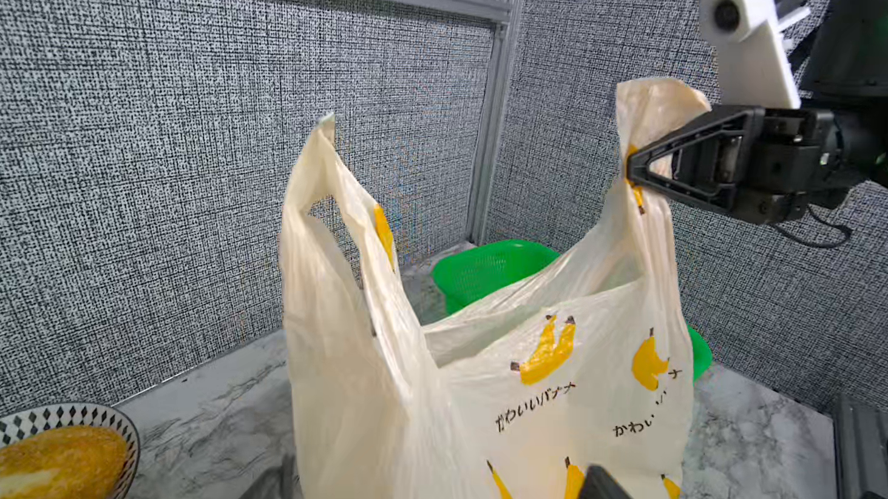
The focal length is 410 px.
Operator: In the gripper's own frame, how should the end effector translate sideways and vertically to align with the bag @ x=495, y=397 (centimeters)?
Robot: right: 3.4 and down: 6.3
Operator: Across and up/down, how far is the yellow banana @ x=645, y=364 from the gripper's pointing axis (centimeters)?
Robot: right: 14.1 and down: 8.9
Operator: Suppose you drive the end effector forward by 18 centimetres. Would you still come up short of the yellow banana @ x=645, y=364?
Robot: no
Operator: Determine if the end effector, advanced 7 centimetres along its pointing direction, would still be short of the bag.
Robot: yes
